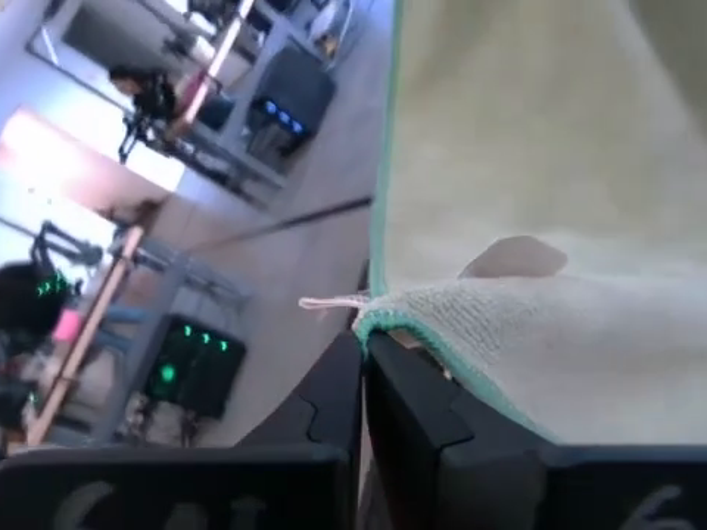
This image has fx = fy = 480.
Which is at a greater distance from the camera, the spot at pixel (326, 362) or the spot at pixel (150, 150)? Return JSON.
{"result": "spot at pixel (150, 150)"}
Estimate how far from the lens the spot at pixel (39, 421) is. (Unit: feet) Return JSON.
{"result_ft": 8.0}
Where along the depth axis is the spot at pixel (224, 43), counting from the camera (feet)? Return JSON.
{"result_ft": 10.4}
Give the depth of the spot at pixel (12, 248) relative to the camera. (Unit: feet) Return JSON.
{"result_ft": 10.1}
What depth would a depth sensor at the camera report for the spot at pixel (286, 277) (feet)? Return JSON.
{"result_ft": 9.1}
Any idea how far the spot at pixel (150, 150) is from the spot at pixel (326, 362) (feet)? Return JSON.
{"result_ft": 12.7}
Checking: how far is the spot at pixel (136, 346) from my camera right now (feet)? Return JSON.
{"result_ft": 8.5}
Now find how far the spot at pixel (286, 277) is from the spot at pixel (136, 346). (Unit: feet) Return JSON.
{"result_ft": 3.1}
